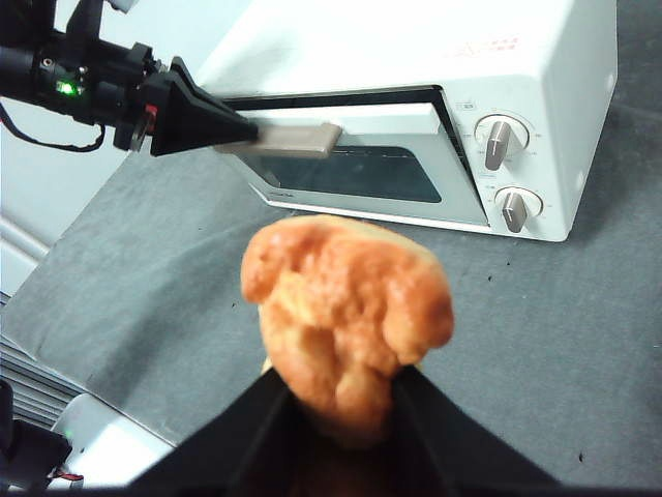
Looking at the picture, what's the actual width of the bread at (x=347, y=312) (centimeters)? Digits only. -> 4
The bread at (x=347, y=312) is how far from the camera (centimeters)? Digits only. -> 9
